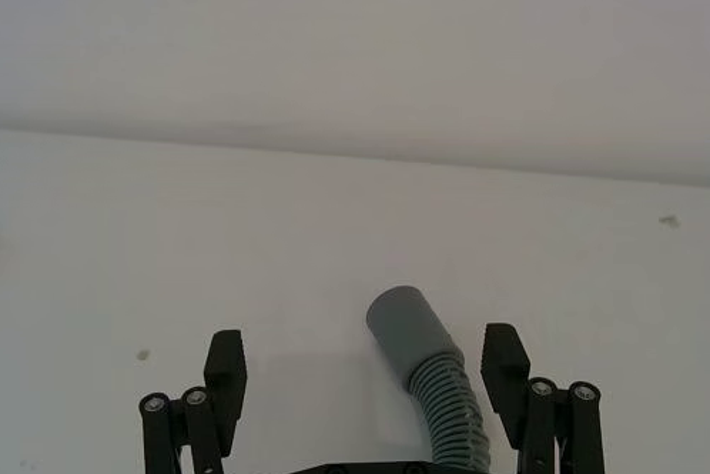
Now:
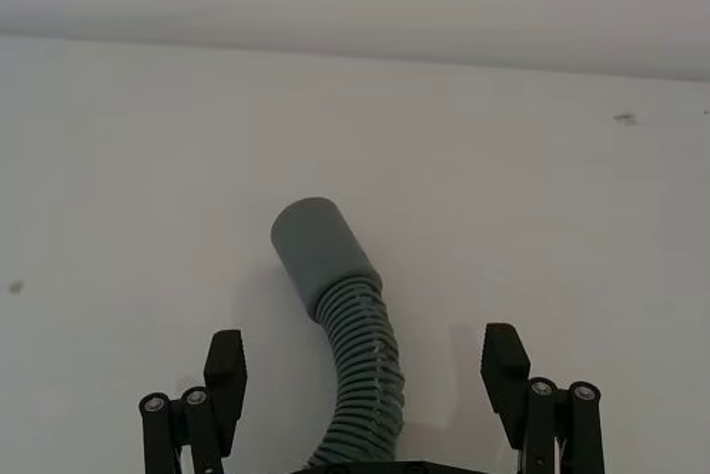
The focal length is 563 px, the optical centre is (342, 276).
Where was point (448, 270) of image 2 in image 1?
hidden
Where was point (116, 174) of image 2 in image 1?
[223, 261]
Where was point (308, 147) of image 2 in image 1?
[388, 241]
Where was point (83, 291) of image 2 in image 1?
[198, 360]
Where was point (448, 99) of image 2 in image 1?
[508, 201]
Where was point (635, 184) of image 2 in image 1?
[680, 279]
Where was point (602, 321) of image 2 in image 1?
[656, 401]
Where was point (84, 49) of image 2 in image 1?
[192, 153]
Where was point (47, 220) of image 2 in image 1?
[166, 298]
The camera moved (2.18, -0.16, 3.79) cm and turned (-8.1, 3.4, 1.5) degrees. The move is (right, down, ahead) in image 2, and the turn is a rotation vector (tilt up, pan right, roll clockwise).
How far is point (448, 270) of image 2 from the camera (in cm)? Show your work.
Match in image 1: hidden, so can't triangulate
Depth ~ 22.5 cm
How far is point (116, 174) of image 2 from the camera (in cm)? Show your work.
Match in image 1: (223, 261)
Lens distortion: small
Without the rotation = (223, 261) rotated by (8.1, -3.4, -1.5) degrees = (184, 183)
Shift in x = 184 - 116 = 68 px
Pixels from centre = 184 - 342 = -158 px
Depth = (focal length * move right - pixels from centre * move ahead) / shift = (563 * 2.18 - (-158) * 3.79) / 68 = (1227.34 - (-598.82)) / 68 = 1826.16 / 68 = 26.9 cm
